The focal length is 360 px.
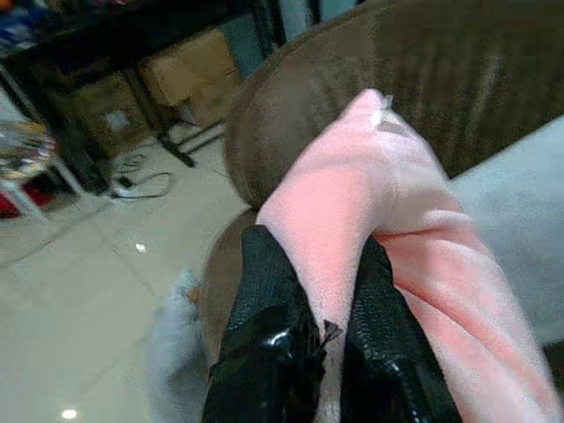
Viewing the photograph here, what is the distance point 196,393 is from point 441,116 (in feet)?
2.032

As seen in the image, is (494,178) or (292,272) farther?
(494,178)

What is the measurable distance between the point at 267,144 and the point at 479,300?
0.604 meters

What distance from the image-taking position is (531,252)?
33.4cm

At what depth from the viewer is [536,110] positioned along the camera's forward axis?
0.512m

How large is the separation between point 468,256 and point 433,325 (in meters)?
0.032

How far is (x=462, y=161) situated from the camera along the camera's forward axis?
0.601 m

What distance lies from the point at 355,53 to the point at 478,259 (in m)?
0.614

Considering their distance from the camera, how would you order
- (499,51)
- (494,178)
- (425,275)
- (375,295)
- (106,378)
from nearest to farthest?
(375,295) < (425,275) < (494,178) < (499,51) < (106,378)

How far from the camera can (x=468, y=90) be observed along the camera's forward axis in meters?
0.568

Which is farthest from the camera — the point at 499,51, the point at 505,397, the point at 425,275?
the point at 499,51

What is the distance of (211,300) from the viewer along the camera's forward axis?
2.090ft

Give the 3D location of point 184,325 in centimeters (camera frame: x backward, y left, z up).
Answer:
(-65.3, 18.0, -21.5)

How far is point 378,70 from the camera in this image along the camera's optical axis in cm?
64.3

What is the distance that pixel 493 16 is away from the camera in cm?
53.7

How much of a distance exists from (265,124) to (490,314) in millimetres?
609

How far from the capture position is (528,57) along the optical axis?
1.676 feet

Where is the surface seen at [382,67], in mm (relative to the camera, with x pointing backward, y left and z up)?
(-640, -176, 251)

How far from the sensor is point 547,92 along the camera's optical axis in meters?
0.499

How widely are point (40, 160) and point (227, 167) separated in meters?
1.174

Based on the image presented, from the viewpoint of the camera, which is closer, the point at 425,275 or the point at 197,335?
the point at 425,275

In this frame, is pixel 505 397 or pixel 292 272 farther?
pixel 505 397

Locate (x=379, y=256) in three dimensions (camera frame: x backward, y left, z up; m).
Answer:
(-0.071, -0.019, -0.010)
